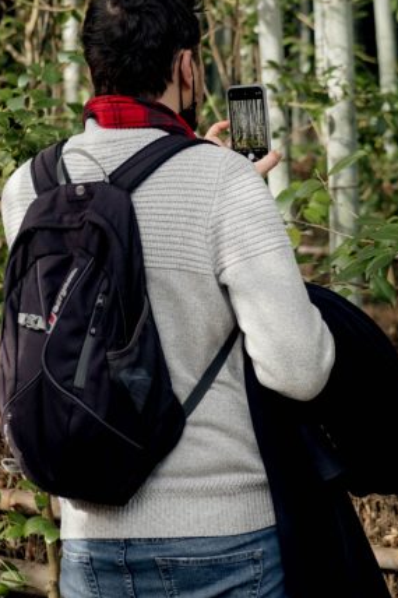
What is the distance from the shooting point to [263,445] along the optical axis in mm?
1559

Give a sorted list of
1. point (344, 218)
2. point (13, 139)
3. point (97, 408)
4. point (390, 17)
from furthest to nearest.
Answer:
point (390, 17) → point (344, 218) → point (13, 139) → point (97, 408)

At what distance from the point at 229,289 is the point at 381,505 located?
1060 mm

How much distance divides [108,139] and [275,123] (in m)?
2.54

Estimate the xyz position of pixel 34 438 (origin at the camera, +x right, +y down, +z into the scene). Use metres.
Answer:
(-0.17, 0.14, 1.54)

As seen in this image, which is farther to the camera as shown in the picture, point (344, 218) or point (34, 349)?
point (344, 218)

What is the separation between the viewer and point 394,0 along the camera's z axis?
26.0 feet

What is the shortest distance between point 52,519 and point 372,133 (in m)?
3.42

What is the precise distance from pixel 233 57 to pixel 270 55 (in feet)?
0.44

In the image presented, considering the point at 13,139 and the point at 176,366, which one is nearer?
the point at 176,366

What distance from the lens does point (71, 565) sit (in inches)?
64.6

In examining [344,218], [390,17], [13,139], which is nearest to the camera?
[13,139]

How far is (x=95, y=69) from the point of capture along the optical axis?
162cm

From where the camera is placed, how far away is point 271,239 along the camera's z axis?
150cm

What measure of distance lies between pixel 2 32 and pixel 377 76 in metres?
5.17

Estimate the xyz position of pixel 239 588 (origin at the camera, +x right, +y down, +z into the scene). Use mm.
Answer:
(43, 303, 1546)

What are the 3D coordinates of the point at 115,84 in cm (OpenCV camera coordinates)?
(-9, -24, 161)

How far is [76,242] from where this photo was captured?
5.09 ft

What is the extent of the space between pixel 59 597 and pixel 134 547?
3.23 feet

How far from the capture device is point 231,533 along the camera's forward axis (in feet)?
5.06

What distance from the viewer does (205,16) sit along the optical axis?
4270mm

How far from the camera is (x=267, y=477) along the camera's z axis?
5.12 feet
